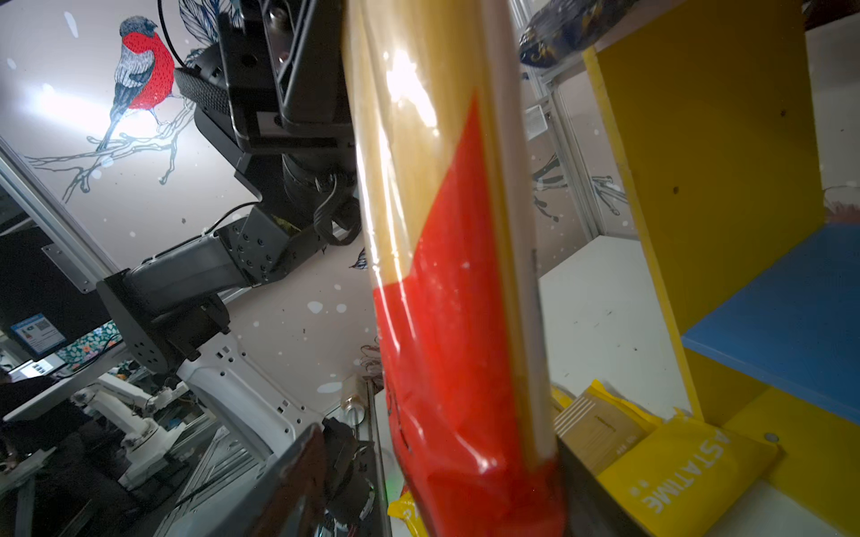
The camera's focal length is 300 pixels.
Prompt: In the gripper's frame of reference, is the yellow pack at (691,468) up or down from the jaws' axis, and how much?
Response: down 20.5 cm

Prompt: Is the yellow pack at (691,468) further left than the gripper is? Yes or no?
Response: no

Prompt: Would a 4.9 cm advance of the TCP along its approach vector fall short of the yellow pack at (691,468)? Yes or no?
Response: yes

